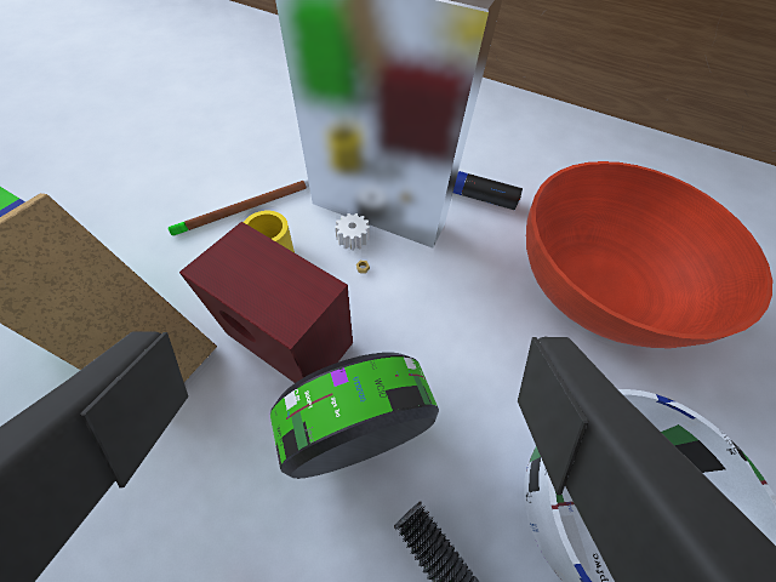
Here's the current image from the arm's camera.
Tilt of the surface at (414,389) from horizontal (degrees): 43°
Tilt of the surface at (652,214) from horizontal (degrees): 63°
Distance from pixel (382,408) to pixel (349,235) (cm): 17 cm
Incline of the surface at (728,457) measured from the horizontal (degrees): 86°
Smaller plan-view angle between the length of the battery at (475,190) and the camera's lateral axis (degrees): 20°
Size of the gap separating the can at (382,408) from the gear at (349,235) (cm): 13 cm
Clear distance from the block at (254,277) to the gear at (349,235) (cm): 7 cm
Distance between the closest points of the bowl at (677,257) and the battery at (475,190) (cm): 3 cm
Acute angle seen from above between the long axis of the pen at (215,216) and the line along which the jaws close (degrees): 32°
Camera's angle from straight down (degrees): 33°
